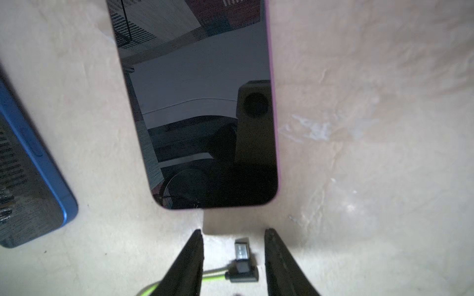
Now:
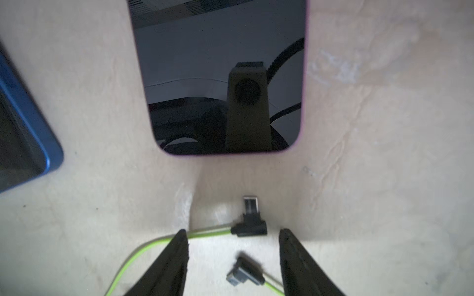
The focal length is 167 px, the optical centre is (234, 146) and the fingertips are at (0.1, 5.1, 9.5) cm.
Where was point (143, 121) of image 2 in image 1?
[143, 178]
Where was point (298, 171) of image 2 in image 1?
[283, 219]
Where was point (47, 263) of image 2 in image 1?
out of view
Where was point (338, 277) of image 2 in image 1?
out of view
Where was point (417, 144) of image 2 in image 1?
[394, 192]
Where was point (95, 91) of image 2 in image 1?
[104, 155]
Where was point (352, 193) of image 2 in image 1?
[338, 238]
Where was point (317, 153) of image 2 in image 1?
[299, 202]
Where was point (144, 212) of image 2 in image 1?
[146, 257]
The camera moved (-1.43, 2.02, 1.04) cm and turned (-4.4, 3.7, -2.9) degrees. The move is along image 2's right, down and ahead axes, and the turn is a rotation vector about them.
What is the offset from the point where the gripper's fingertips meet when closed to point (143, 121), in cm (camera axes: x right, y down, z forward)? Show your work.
Same point in image 1: (143, 178)
Lens distortion: small, but non-square pixels can throw off triangulation
Depth by eye ≈ 8.9 cm
Right of the camera = (x - centre x) * depth / focal length = (143 - 234) * 8.9 / 167 = -4.8 cm
Down from the camera = (y - centre y) * depth / focal length = (121 - 146) * 8.9 / 167 = -1.3 cm
Offset = (right, down, depth) - fingertips = (-4.8, -1.3, 8.9) - (0.1, 5.1, 9.5) = (-4.9, -6.4, -0.6) cm
Is that point where the fingertips would close? no
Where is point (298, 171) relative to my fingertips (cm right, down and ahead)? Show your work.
Same point in image 1: (283, 219)
Lens distortion: small
With the camera's turn undone = (283, 219) rotated by (4.4, -3.7, 2.9) degrees = (267, 205)
Parallax in y = 205 - 171 = 34 px
Pixels from centre = 205 - 146 = 59 px
Depth = (focal length * move down - pixels from centre * move ahead) / parallax = (167 * 2.02 - 59 * 1.04) / 34 = (337.34 - 61.36) / 34 = 275.98 / 34 = 8.1 cm
Right of the camera = (x - centre x) * depth / focal length = (298 - 234) * 8.1 / 167 = 3.1 cm
Down from the camera = (y - centre y) * depth / focal length = (171 - 146) * 8.1 / 167 = 1.2 cm
Offset = (right, down, depth) - fingertips = (3.1, 1.2, 8.1) - (0.1, 5.1, 9.5) = (3.0, -3.9, -1.4) cm
Is that point where the fingertips would close? no
